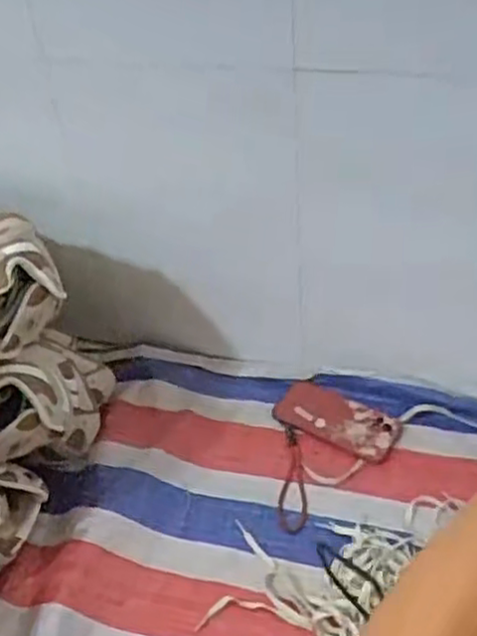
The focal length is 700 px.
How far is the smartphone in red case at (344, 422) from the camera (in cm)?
91.6
